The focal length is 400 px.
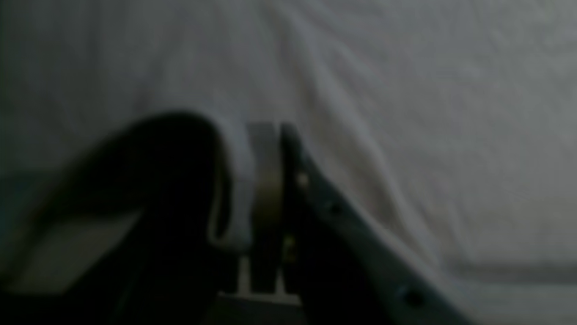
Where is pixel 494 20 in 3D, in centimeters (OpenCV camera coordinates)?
(14.5, -10.1, 29.6)

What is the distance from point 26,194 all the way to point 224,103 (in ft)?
0.278

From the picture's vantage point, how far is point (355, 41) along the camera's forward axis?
220mm

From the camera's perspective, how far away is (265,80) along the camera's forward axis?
18.6 centimetres

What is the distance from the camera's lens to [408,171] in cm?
23.4

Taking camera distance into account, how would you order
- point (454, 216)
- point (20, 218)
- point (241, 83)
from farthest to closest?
1. point (454, 216)
2. point (241, 83)
3. point (20, 218)

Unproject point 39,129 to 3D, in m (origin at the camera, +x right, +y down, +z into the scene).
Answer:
(-0.088, -0.012, 0.134)

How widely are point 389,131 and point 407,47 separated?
0.179 ft

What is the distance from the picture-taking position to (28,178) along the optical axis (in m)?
0.127

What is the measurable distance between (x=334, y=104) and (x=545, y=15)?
0.237 m

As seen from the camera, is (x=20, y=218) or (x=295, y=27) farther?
(x=295, y=27)

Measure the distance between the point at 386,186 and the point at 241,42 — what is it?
109 mm

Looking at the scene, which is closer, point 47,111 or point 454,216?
point 47,111

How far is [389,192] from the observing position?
22.4 centimetres

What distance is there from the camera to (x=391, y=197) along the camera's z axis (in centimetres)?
22.5

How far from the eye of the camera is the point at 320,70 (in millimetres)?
205

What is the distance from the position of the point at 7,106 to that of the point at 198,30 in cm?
8.0

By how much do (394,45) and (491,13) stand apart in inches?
4.22

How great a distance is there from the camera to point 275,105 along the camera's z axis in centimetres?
18.8

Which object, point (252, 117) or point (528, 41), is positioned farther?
point (528, 41)

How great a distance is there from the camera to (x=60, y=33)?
140 mm

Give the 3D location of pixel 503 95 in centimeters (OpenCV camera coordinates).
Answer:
(14.9, -4.7, 29.2)

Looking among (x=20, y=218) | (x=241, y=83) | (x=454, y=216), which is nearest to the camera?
(x=20, y=218)
